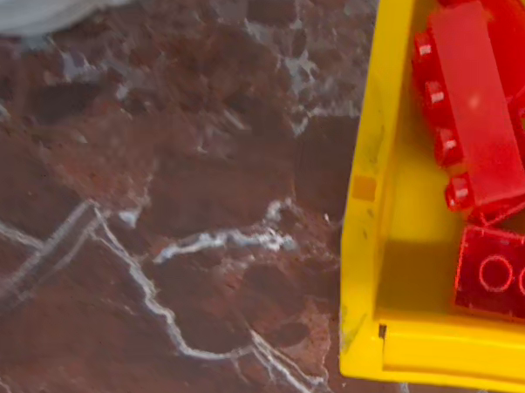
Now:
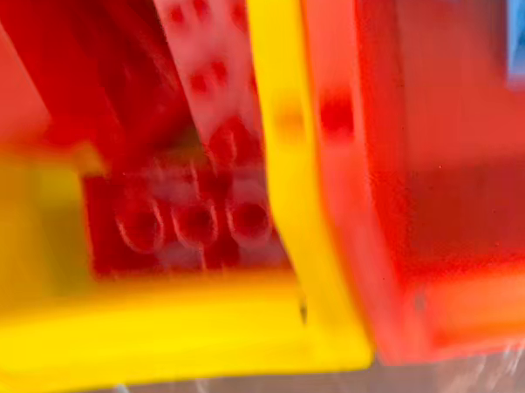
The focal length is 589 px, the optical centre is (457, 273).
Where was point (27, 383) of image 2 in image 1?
[398, 372]
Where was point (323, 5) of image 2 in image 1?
out of view
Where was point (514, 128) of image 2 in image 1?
out of view
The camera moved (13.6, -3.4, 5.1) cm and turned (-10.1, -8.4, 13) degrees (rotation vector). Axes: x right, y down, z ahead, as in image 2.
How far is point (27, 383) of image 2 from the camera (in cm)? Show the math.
In image 1: (398, 372)
Lens distortion: small, but non-square pixels can throw off triangulation
Depth ≈ 16.6 cm
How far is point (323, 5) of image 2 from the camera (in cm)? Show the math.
In image 1: out of view, so can't triangulate
Depth ≈ 11.2 cm
